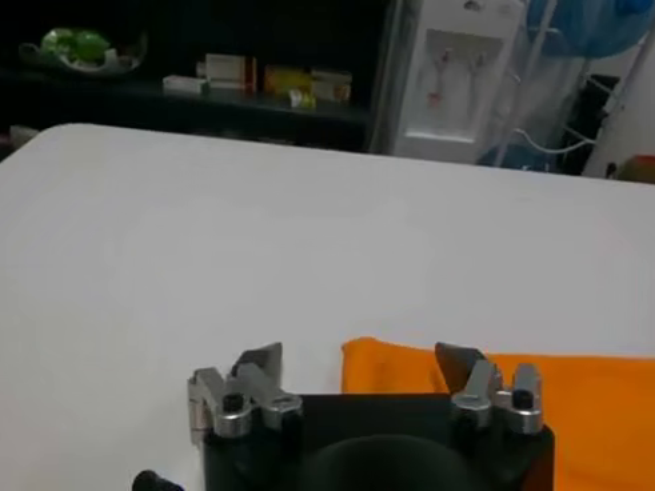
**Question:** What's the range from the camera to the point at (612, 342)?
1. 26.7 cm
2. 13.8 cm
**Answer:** 1. 26.7 cm

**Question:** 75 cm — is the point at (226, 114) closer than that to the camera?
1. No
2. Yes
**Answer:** 1. No

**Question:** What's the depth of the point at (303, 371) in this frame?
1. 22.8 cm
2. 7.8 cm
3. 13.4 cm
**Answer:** 1. 22.8 cm

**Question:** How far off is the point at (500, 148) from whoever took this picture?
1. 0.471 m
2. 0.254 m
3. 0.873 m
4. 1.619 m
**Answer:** 4. 1.619 m

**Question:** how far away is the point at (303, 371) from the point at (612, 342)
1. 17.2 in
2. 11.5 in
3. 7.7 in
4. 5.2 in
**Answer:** 3. 7.7 in

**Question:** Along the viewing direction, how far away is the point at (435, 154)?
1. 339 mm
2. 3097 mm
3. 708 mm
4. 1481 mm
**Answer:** 4. 1481 mm

